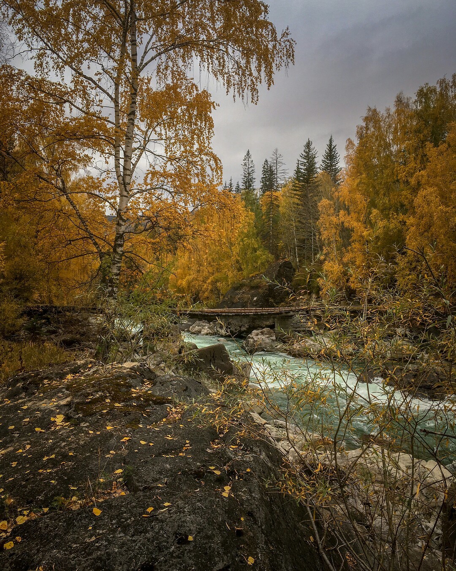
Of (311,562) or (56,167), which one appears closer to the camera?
(311,562)

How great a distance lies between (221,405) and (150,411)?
885 millimetres

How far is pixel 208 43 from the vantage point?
17.7 ft

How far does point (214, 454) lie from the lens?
207 centimetres

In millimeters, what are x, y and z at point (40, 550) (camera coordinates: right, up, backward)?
(-829, -1167, -1214)

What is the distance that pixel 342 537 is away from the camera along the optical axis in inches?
70.7

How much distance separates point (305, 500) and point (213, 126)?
6260mm

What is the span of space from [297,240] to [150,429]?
104 feet

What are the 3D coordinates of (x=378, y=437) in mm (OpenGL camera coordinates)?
(903, -911, -1644)

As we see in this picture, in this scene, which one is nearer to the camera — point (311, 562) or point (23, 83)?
point (311, 562)

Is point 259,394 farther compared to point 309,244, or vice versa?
point 309,244

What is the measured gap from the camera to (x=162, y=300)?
5613 millimetres

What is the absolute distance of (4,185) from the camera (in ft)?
15.8

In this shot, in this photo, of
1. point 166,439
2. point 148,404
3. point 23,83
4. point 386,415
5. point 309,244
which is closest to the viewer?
point 386,415

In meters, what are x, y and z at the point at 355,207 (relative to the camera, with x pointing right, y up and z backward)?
(7.98, 4.86, -17.22)

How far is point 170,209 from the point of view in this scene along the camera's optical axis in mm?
5293

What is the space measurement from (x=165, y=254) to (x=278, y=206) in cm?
2963

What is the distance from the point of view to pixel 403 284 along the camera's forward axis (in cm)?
184

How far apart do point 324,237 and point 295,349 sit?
68.4 ft

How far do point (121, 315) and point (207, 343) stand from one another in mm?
10319

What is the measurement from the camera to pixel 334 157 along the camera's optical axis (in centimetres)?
3931

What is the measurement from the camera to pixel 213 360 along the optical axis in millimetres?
7418

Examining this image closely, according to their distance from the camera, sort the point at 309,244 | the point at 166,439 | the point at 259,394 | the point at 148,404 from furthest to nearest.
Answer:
the point at 309,244
the point at 148,404
the point at 166,439
the point at 259,394
